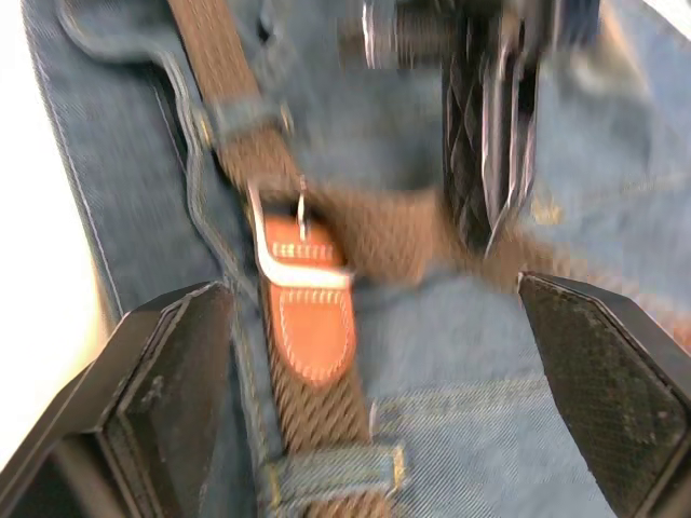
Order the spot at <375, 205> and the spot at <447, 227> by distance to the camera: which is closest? The nearer one is the spot at <375, 205>.
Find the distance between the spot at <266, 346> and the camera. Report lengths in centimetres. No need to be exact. Looks like 14 cm.
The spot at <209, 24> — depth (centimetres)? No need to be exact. Its depth is about 17 cm.
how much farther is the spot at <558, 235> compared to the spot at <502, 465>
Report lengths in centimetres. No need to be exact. Looks like 6 cm.
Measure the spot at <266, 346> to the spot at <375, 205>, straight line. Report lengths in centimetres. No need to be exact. Approximately 6 cm.
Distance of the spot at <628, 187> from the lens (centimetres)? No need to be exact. Approximately 25 cm.
